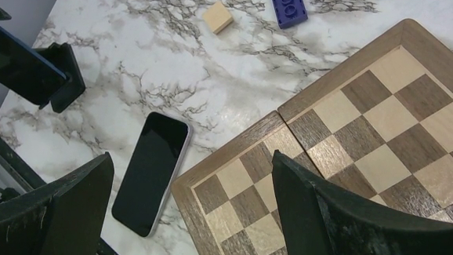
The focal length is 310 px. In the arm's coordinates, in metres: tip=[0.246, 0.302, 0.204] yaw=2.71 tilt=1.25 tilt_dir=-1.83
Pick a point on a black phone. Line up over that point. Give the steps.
Black phone: at (151, 172)
Going straight down, the gripper lands at: (284, 197)
Error right in the image ≈ -0.157 m
Error up in the image ≈ 0.038 m
Image right, in the arm's axes = (cos(yaw), sin(yaw)) = (cos(2.71), sin(2.71)) = (-0.908, 0.418)
Image up, in the arm's axes = (-sin(yaw), cos(yaw)) = (-0.418, -0.908)
Move = error right × image right + error up × image up = -0.157 × (-0.908, 0.418) + 0.038 × (-0.418, -0.908) = (0.127, -0.100) m
Target = tip + move = (0.246, 0.302) + (0.127, -0.100) = (0.373, 0.202) m
Distance to move = √(0.127² + (-0.100)²) = 0.162 m
Lined up before moving (within 0.02 m)? 0.162 ≥ 0.02, so no
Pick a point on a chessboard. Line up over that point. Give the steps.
Chessboard: at (343, 112)
Going straight down, the gripper lands at: (284, 197)
Error right in the image ≈ 0.067 m
Error up in the image ≈ 0.068 m
Image right, in the arm's axes = (cos(yaw), sin(yaw)) = (cos(2.71), sin(2.71)) = (-0.908, 0.418)
Image up, in the arm's axes = (-sin(yaw), cos(yaw)) = (-0.418, -0.908)
Move = error right × image right + error up × image up = 0.067 × (-0.908, 0.418) + 0.068 × (-0.418, -0.908) = (-0.089, -0.034) m
Target = tip + move = (0.246, 0.302) + (-0.089, -0.034) = (0.157, 0.268) m
Distance to move = √((-0.089)² + (-0.034)²) = 0.095 m
Lined up before moving (within 0.02 m)? 0.095 ≥ 0.02, so no
